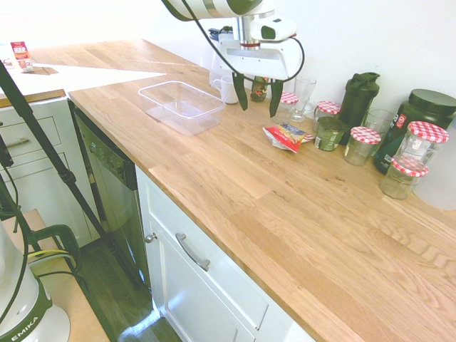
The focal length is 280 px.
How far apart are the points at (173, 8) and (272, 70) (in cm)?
22.4
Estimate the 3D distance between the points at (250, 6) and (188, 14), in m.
0.121
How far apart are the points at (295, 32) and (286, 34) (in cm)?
3.2
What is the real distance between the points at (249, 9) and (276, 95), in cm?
19.6
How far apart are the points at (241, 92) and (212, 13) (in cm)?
22.3
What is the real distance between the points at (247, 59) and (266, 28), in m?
0.092
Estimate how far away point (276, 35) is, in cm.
52.2
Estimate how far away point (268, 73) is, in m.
0.594
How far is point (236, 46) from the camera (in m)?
0.615
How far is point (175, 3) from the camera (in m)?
0.497
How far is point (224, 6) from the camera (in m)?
0.457
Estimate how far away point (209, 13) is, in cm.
48.8
